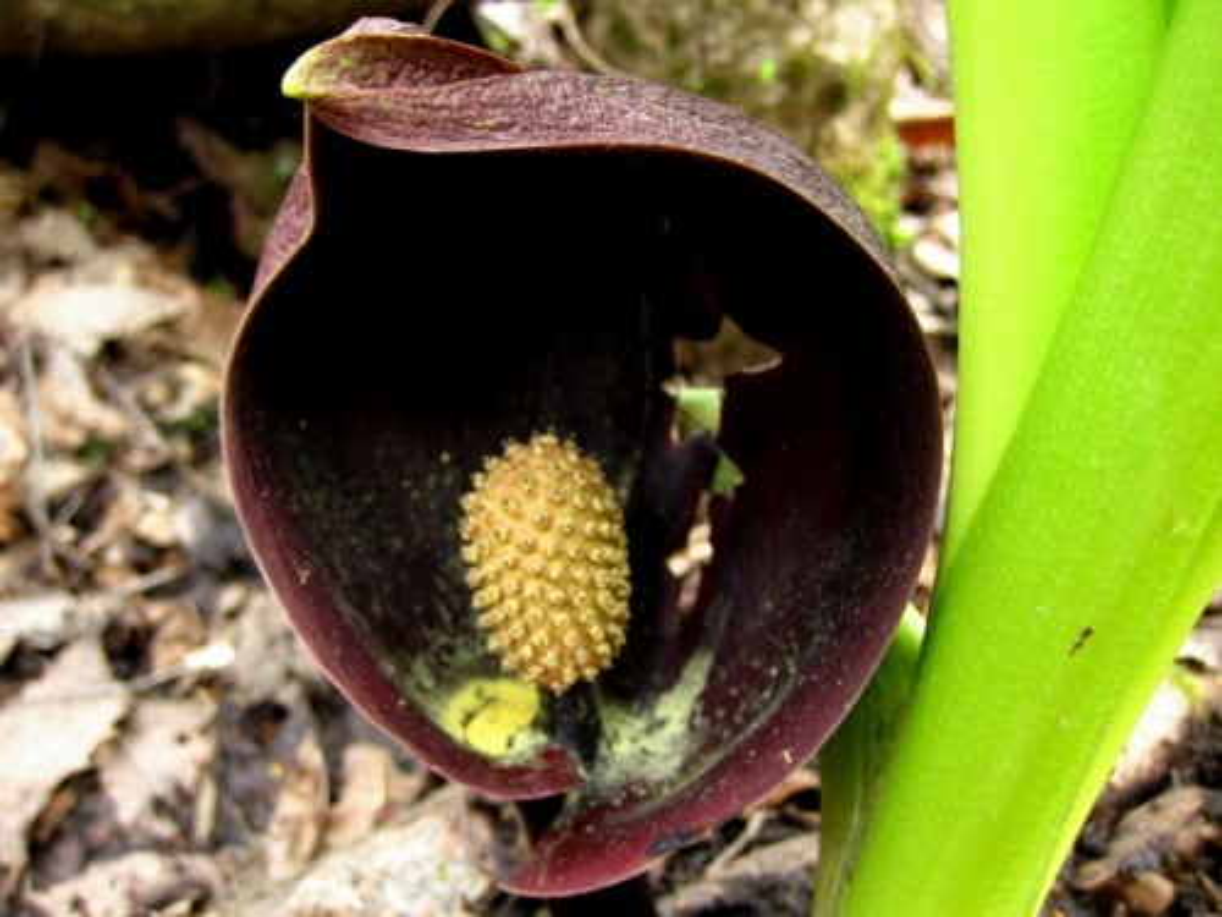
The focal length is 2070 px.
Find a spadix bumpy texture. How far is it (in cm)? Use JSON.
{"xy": [548, 561], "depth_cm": 23.0}
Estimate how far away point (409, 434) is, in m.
0.24
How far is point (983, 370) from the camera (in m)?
0.21
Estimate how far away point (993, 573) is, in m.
0.20
